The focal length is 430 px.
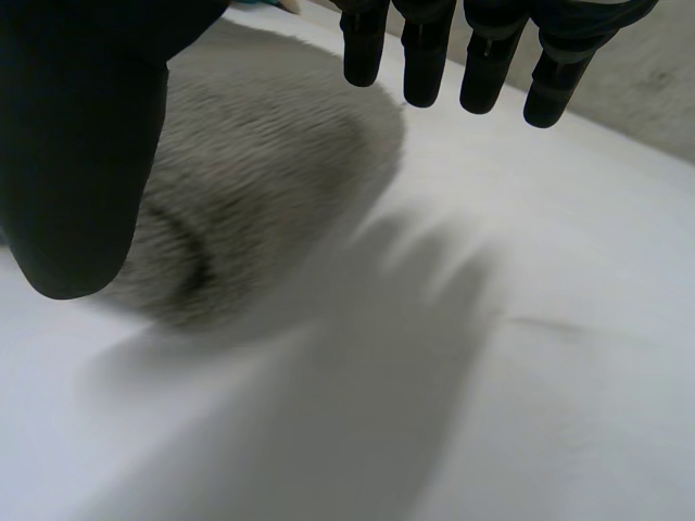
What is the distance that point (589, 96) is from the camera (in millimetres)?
579

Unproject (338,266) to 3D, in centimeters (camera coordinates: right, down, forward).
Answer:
(-0.2, 0.4, 19.3)

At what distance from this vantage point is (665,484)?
14.6 centimetres

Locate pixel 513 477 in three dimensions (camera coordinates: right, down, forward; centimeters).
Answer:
(5.4, 7.0, 13.4)

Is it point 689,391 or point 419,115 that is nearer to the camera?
point 689,391

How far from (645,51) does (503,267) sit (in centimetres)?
49.4

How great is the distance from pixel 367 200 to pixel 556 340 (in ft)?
0.388

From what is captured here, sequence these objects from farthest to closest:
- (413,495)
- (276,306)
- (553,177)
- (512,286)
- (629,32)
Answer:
1. (629,32)
2. (553,177)
3. (512,286)
4. (276,306)
5. (413,495)

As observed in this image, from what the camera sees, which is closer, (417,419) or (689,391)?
(417,419)

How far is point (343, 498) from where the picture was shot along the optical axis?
123mm

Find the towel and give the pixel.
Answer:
(249, 175)

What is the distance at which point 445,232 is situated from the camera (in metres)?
0.238

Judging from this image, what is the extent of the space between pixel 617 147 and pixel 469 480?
51.3 centimetres

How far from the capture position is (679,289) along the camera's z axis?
256mm

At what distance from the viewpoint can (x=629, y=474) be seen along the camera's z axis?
0.145 metres

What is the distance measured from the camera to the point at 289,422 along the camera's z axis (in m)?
0.135

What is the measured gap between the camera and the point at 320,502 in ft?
0.395

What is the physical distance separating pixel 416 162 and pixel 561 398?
0.611ft
